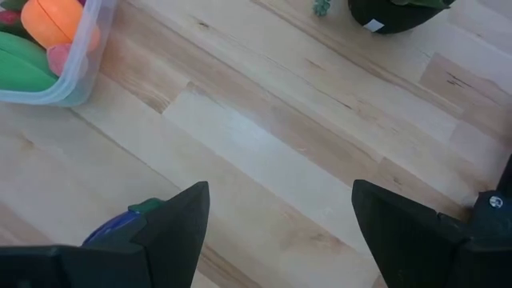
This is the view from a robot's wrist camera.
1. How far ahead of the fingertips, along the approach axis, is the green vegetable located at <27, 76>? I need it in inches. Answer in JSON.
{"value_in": 4.6}
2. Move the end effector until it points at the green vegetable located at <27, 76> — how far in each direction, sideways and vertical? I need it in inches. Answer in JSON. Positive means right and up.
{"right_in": -7.6, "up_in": 1.4}
